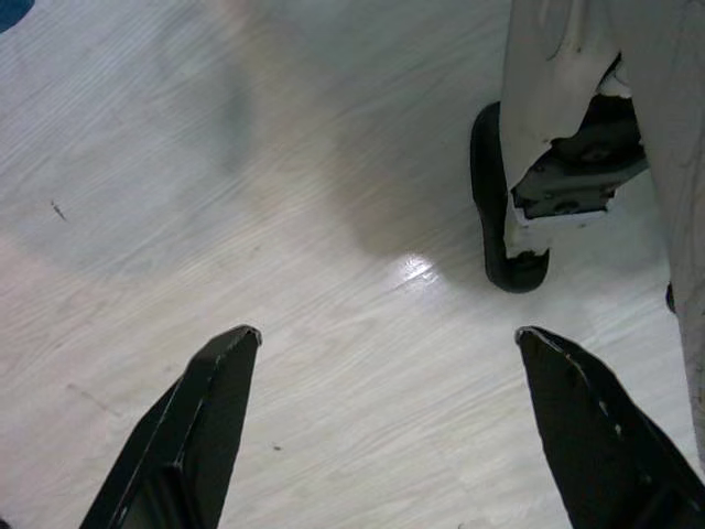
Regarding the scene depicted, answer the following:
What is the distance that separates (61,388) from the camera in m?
0.540

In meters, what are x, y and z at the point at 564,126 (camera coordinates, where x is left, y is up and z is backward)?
(-0.095, 0.063, -0.202)

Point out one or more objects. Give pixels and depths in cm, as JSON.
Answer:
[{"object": "pale wooden floor", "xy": [277, 165], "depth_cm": 46.5}]

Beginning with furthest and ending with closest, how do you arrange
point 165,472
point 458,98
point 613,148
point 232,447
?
1. point 458,98
2. point 613,148
3. point 232,447
4. point 165,472

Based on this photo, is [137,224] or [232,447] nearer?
[232,447]

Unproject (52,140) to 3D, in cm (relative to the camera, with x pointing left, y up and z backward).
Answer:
(31.8, 13.1, -46.7)

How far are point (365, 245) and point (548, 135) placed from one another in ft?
0.938

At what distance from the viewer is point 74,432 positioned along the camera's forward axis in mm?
557

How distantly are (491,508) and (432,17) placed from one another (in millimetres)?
568

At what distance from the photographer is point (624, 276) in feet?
1.571

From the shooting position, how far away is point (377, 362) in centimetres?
51.9

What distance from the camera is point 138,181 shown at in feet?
1.549

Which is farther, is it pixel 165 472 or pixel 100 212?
pixel 100 212

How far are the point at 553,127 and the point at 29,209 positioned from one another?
20.65 inches

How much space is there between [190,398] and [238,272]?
1.416 feet

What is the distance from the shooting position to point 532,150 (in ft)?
0.768

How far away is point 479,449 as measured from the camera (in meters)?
0.538

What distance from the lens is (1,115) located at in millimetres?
465
